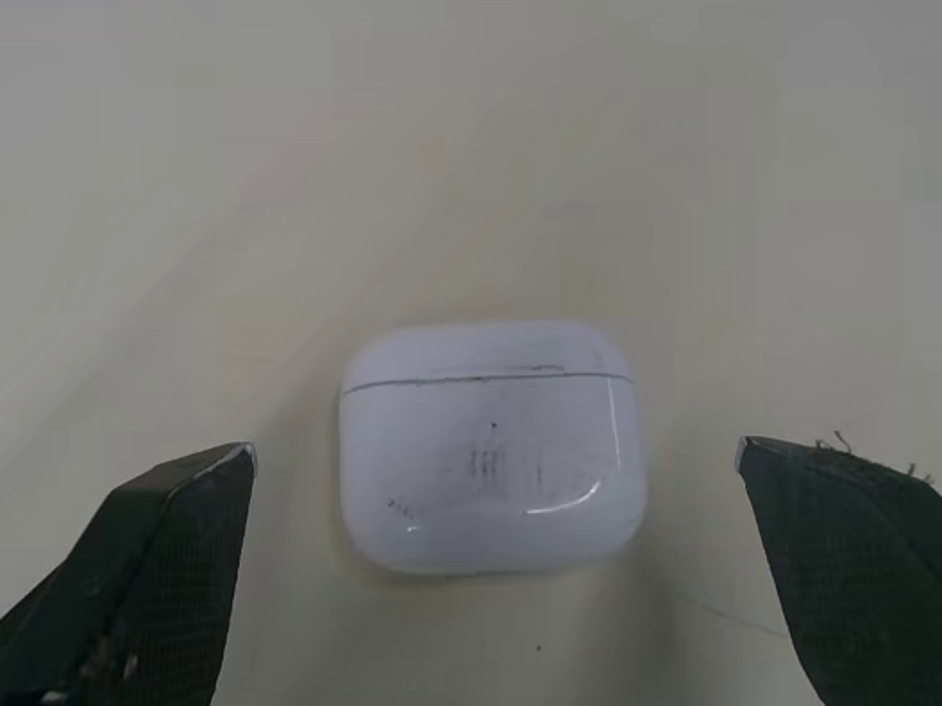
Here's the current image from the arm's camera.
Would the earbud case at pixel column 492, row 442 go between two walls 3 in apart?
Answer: Yes
